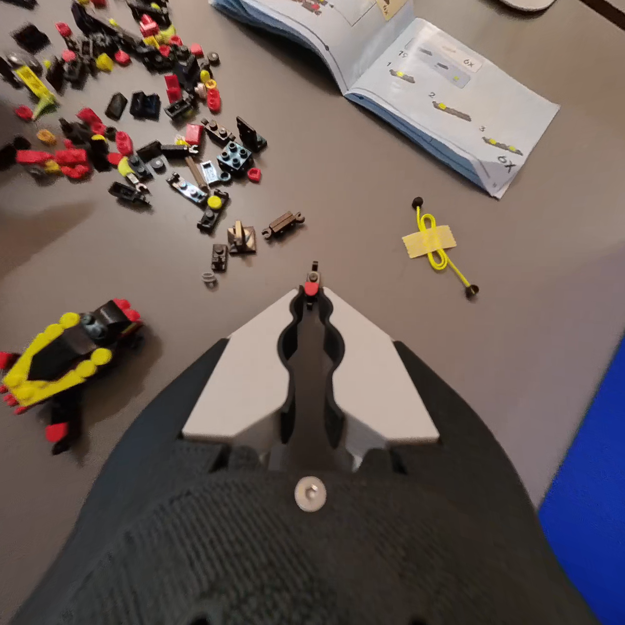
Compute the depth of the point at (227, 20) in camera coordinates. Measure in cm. ~20.1 centimeters
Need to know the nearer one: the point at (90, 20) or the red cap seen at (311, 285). the red cap seen at (311, 285)
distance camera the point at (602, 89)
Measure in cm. ~21.2 centimeters
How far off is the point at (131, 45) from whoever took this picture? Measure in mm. ~182 millimeters
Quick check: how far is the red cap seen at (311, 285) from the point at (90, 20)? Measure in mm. ~245 millimeters
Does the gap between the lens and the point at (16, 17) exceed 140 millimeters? yes
